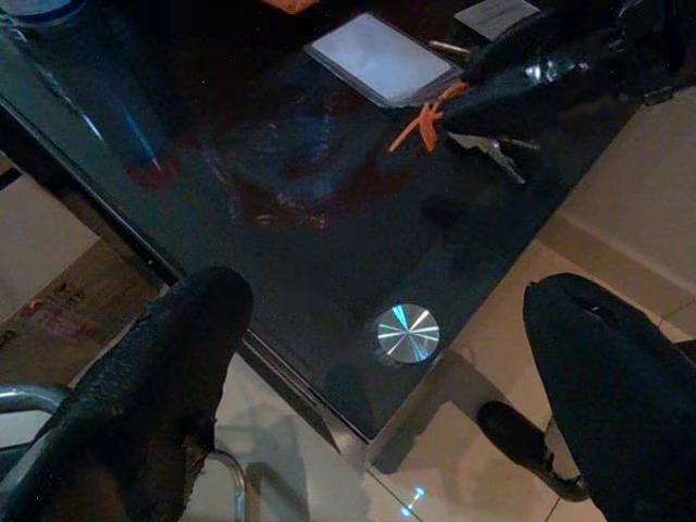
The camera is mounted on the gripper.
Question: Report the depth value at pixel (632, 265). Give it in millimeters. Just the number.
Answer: 773

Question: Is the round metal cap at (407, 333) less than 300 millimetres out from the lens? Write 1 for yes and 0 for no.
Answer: 1

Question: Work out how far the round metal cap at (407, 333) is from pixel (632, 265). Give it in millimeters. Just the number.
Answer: 742

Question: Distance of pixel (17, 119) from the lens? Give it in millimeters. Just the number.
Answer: 275

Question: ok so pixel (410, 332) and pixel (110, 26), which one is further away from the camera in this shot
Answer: pixel (110, 26)

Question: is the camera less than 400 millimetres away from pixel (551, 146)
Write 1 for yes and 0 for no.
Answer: 1

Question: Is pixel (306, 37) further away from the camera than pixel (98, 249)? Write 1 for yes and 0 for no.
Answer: 0

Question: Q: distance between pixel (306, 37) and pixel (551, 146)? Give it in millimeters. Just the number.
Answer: 178

